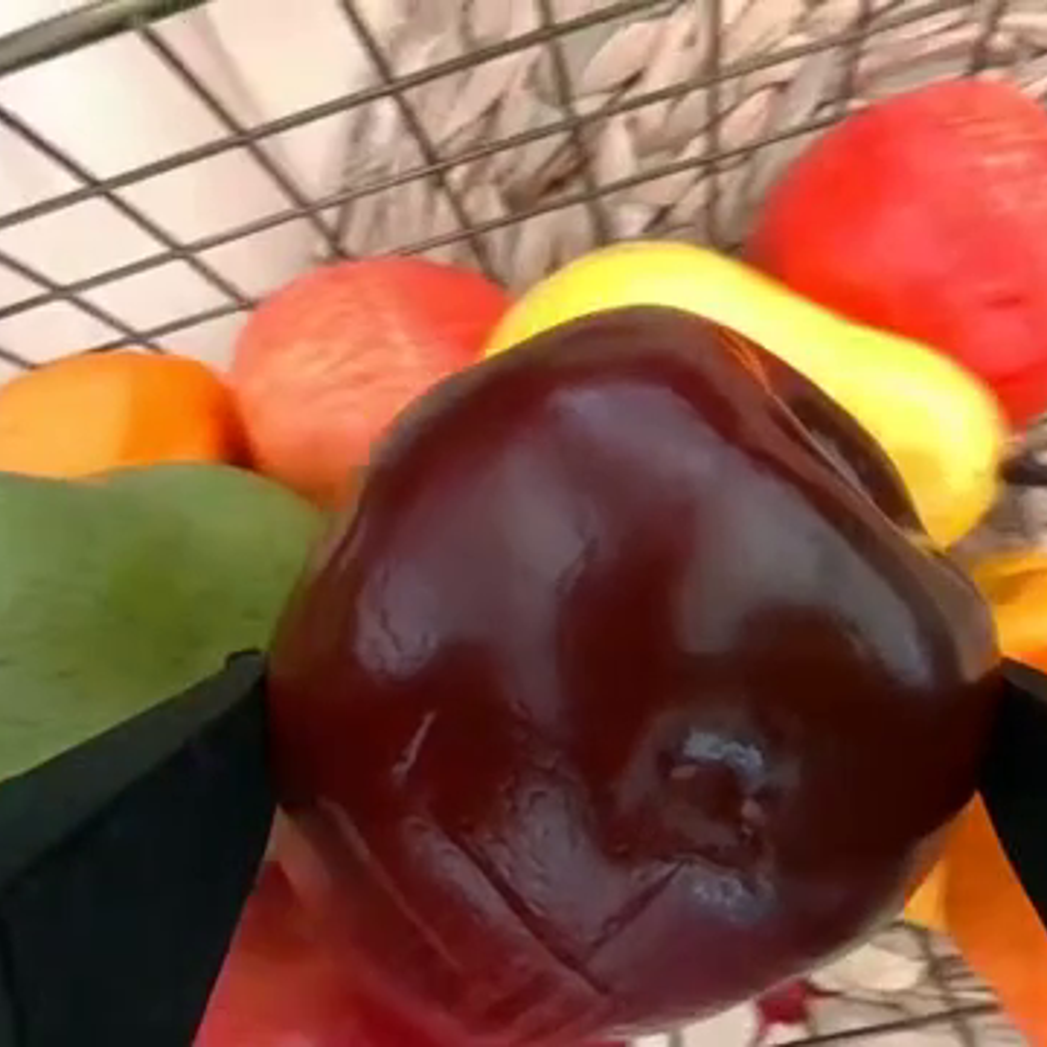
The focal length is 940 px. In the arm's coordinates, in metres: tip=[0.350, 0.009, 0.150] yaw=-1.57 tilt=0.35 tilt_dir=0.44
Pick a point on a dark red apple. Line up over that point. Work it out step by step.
Dark red apple: at (629, 684)
Spot straight below the gripper: (643, 686)
Gap right in the picture ≈ 0.001 m
Gap up in the picture ≈ 0.007 m
Picture right, in the arm's axes = (cos(yaw), sin(yaw)) = (cos(-1.57), sin(-1.57)) = (0.001, -1.000)
Picture up, in the arm's axes = (-sin(yaw), cos(yaw)) = (1.000, 0.001)
Move = gap right × picture right + gap up × picture up = 0.001 × (0.001, -1.000) + 0.007 × (1.000, 0.001) = (0.007, -0.001) m
Goal = tip + move = (0.350, 0.009) + (0.007, -0.001) = (0.357, 0.008) m
Distance to move = √(0.007² + (-0.001)²) = 0.007 m
Already lined up (within 0.02 m)? 0.007 < 0.02, so yes
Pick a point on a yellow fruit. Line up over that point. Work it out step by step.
Yellow fruit: at (847, 362)
Spot straight below the gripper: (643, 686)
Gap right in the picture ≈ 0.029 m
Gap up in the picture ≈ 0.042 m
Picture right, in the arm's axes = (cos(yaw), sin(yaw)) = (cos(-1.57), sin(-1.57)) = (0.001, -1.000)
Picture up, in the arm's axes = (-sin(yaw), cos(yaw)) = (1.000, 0.001)
Move = gap right × picture right + gap up × picture up = 0.029 × (0.001, -1.000) + 0.042 × (1.000, 0.001) = (0.042, -0.029) m
Goal = tip + move = (0.350, 0.009) + (0.042, -0.029) = (0.392, -0.020) m
Distance to move = √(0.042² + (-0.029)²) = 0.051 m
Already lined up (within 0.02 m)? 0.051 ≥ 0.02, so no
